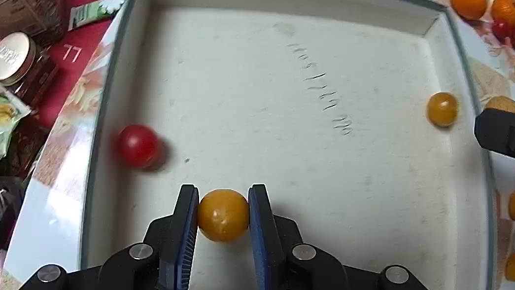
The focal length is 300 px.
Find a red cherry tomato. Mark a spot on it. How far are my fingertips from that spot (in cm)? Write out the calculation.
Where the fingertips would meet: pixel (223, 195), depth: about 13.1 cm
Red cherry tomato: pixel (137, 142), depth: about 14.0 cm
Forward = object depth - fingertip depth = 14.0 - 13.1 = 0.9 cm
Right of the fingertips: about -4.1 cm
Down from the fingertips: about -2.2 cm
Distance = sqrt(forward^2 + right^2 + down^2) = sqrt(0.9^2 + (-4.1)^2 + (-2.2)^2) = 4.7 cm
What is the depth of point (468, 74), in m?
0.15
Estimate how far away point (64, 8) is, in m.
0.43
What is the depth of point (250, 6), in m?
0.19
